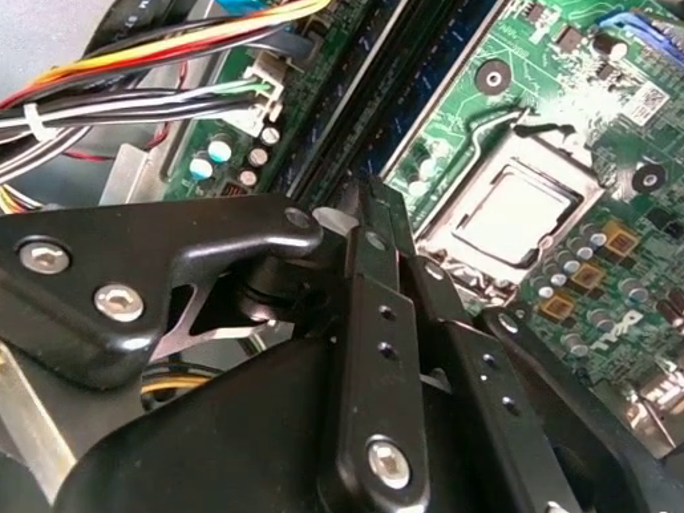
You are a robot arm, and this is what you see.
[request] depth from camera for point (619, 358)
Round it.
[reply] around 25 cm
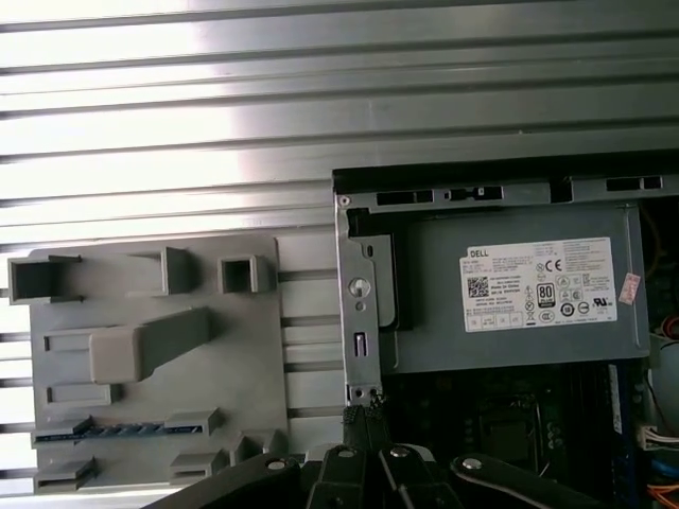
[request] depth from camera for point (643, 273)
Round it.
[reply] around 21 cm
